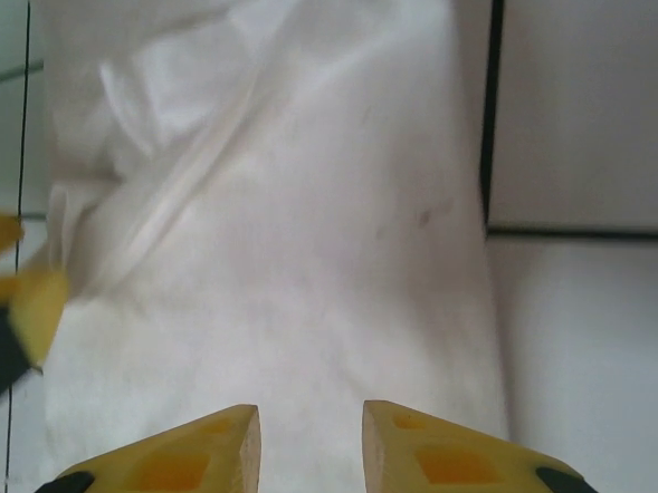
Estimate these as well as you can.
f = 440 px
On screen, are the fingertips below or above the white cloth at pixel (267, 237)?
In the 2D image, the fingertips are below the white cloth at pixel (267, 237).
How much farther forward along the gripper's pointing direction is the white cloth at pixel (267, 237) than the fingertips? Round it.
Along where the gripper points, the separation between its tips and the white cloth at pixel (267, 237) is 0.10 meters.
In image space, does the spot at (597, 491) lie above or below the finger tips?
In the image, the spot at (597, 491) is below the finger tips.
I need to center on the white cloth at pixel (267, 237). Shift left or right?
To grasp the white cloth at pixel (267, 237), the jaws have to slide left.
